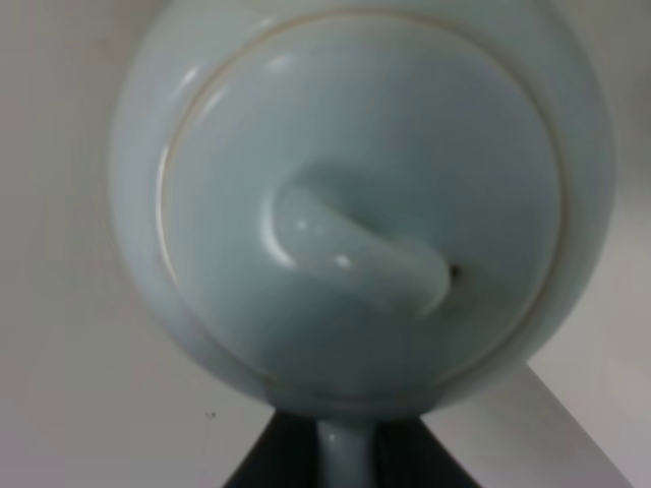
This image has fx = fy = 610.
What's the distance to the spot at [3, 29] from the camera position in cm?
Approximately 21.0 centimeters.
